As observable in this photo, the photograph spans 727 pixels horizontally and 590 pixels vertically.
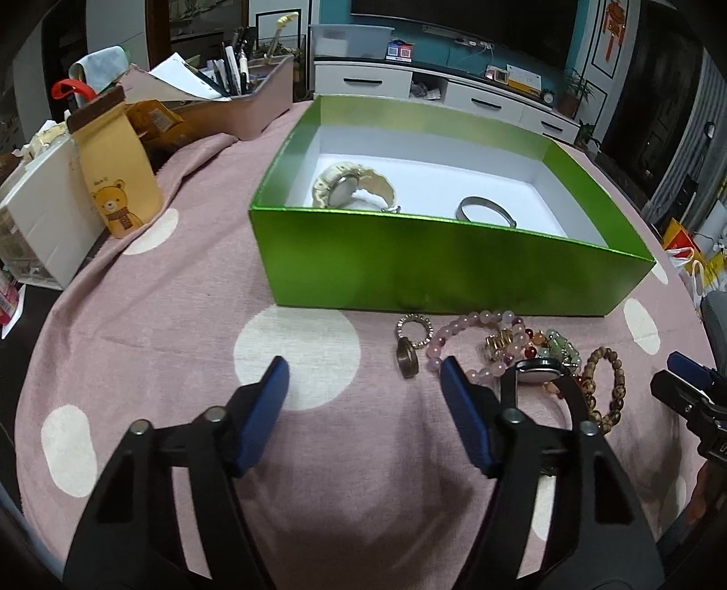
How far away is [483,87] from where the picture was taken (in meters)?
1.347

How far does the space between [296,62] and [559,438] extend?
2.034m

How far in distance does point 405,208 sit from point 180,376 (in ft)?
0.689

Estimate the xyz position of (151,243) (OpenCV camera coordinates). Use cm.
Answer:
(-18.4, -3.9, 18.9)

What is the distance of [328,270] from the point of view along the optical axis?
13.8cm

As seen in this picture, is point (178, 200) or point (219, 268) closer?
point (219, 268)

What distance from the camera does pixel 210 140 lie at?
0.268 m

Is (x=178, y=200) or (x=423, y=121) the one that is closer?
(x=178, y=200)

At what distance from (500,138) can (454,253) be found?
0.748 feet

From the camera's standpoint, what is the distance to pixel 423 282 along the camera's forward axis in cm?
14.4

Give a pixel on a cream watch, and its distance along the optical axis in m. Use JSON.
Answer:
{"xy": [352, 189], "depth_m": 0.214}

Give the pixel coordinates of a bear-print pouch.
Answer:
(116, 168)

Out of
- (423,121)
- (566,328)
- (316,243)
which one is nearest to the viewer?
(316,243)

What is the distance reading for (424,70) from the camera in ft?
4.264

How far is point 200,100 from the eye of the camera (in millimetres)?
234

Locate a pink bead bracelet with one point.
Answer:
(468,336)

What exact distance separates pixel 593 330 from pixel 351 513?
0.720ft

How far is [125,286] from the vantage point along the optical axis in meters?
0.160

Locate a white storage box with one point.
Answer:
[41, 223]

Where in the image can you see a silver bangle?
(486, 211)

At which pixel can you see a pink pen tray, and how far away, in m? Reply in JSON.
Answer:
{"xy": [241, 100], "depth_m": 0.264}

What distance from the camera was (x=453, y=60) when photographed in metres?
1.435

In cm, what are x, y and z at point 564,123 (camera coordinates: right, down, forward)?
(155.0, -126.6, 144.9)
